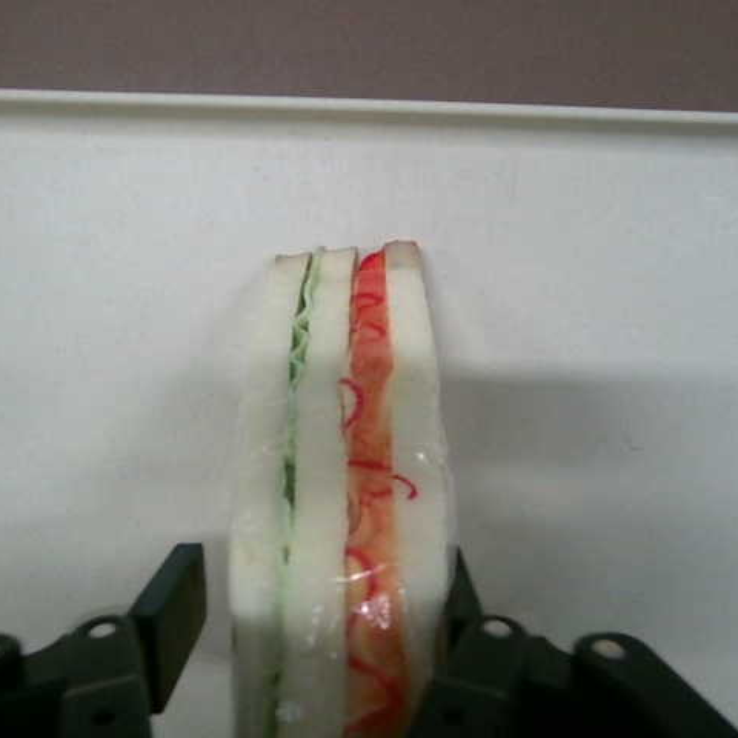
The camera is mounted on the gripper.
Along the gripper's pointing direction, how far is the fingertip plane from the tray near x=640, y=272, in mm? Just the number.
47
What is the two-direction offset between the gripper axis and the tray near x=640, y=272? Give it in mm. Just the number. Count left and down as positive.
-104, -80
